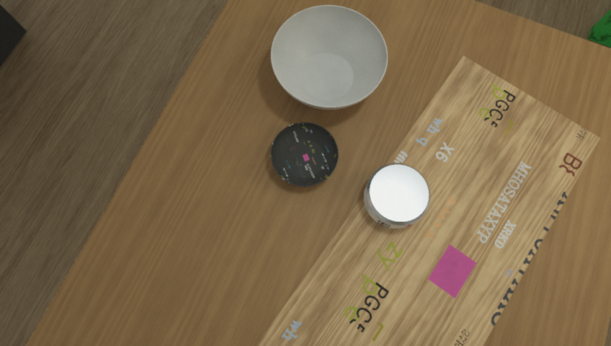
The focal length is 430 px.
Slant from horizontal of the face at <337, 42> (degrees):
47 deg
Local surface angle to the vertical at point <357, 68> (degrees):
46 deg
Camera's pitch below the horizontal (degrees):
73 deg
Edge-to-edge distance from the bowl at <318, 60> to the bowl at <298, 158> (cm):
2.2 centimeters
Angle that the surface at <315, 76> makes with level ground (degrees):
0 deg
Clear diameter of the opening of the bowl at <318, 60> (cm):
15.9 centimeters
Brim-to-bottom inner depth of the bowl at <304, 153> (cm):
2.1 centimeters
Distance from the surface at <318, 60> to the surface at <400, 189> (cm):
23.8 centimeters
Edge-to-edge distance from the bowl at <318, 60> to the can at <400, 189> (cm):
9.1 centimeters
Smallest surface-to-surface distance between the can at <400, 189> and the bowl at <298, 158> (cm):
4.8 centimeters
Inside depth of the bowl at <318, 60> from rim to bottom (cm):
5.9 centimeters
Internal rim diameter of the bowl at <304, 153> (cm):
9.2 centimeters
